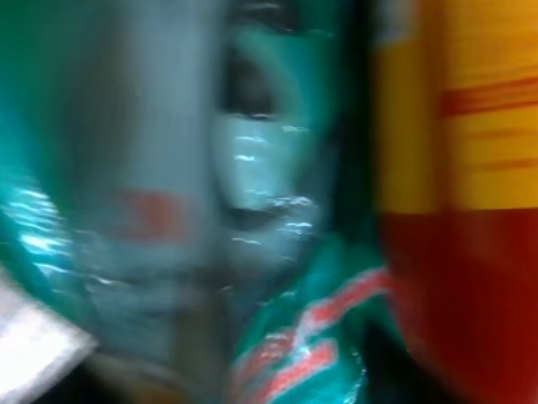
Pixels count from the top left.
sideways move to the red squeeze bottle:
Right 55 millimeters
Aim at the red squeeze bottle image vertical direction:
Up
